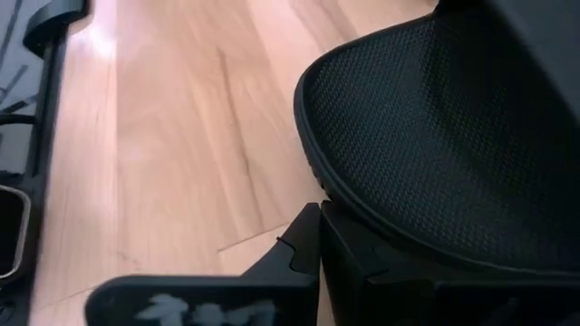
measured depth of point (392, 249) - 2.7 in
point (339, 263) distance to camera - 3.1 in
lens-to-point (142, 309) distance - 1.4 in
